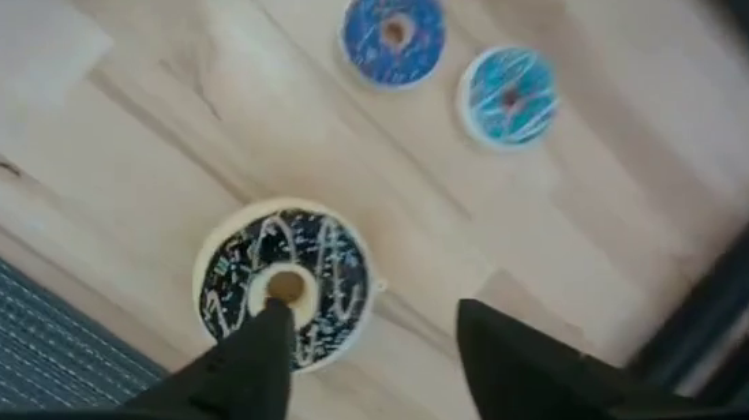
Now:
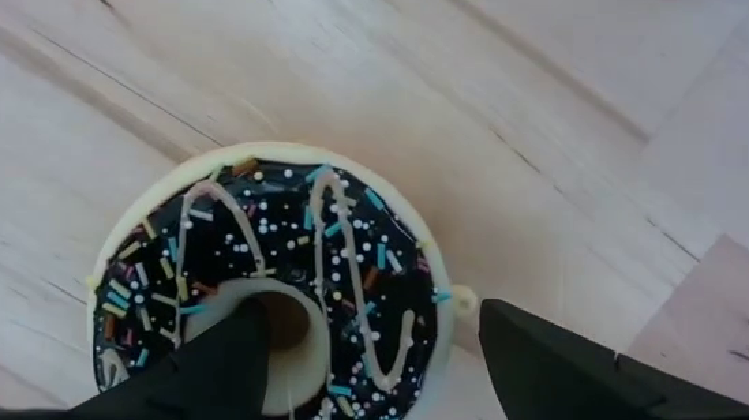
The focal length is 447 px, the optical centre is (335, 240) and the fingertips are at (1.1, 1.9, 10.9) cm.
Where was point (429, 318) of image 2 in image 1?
[364, 288]
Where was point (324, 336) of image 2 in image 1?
[315, 293]
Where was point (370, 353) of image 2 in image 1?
[337, 303]
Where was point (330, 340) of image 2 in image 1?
[319, 296]
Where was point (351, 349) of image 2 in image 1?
[329, 300]
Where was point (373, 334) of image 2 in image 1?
[340, 294]
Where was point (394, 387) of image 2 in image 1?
[348, 319]
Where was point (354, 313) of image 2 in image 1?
[332, 284]
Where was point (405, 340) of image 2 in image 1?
[354, 297]
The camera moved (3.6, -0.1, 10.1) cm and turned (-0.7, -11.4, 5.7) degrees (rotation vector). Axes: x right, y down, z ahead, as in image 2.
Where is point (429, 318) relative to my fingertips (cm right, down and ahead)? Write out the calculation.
In image 1: (364, 288)
Lens distortion: small
Corrected for the turn = (364, 288) rotated by (0.7, 11.4, -5.7) degrees = (460, 276)
Shift in y = 276 - 318 = -42 px
Pixels from centre = 276 - 240 = 36 px
Depth = (focal length * move down - pixels from centre * move ahead) / shift = (447 * (-0.1) - 36 * 10.1) / (-42) = (-44.7 - 363.6) / (-42) = -408.3 / (-42) = 9.7 cm
Right of the camera = (x - centre x) * depth / focal length = (429 - 335) * 9.7 / 447 = 2.0 cm
Down from the camera = (y - centre y) * depth / focal length = (318 - 240) * 9.7 / 447 = 1.7 cm
Offset = (right, down, depth) - fingertips = (2.0, 1.7, 9.7) - (1.1, 1.9, 10.9) = (0.9, -0.2, -1.2) cm
Is that point where the fingertips would close? yes
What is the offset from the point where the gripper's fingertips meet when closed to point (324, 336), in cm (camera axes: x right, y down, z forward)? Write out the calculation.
In image 1: (315, 293)
Lens distortion: small
Corrected for the turn = (315, 293) rotated by (0.7, 11.4, -5.7) degrees = (410, 285)
Shift in x = 410 - 324 = 86 px
Pixels from centre = 410 - 335 = 75 px
Depth = (focal length * move right - pixels from centre * move ahead) / shift = (447 * 3.6 - 75 * 10.1) / 86 = (1609.2 - 757.5) / 86 = 851.7 / 86 = 9.9 cm
Right of the camera = (x - centre x) * depth / focal length = (324 - 335) * 9.9 / 447 = -0.2 cm
Down from the camera = (y - centre y) * depth / focal length = (336 - 240) * 9.9 / 447 = 2.1 cm
Offset = (right, down, depth) - fingertips = (-0.2, 2.1, 9.9) - (1.1, 1.9, 10.9) = (-1.3, 0.2, -1.0) cm
Is that point where the fingertips would close? yes
